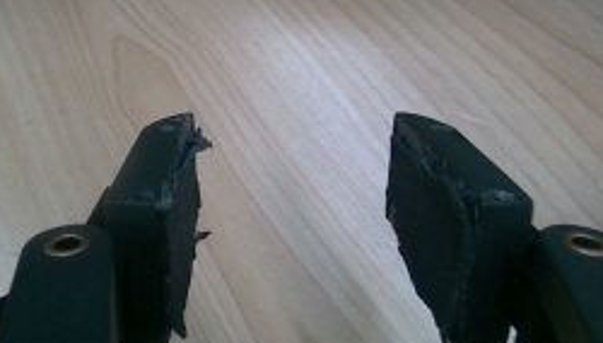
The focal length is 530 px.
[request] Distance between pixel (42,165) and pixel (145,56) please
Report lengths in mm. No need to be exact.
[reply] about 53 millimeters
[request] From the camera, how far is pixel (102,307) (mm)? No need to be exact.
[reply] about 59 millimeters
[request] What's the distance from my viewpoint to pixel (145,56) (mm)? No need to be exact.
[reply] about 188 millimeters
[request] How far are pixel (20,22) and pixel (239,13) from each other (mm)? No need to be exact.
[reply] about 91 millimeters
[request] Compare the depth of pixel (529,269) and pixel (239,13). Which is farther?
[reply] pixel (239,13)
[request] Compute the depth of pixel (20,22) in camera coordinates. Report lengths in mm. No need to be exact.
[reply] about 200 millimeters
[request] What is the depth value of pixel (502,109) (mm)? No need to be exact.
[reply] about 170 millimeters
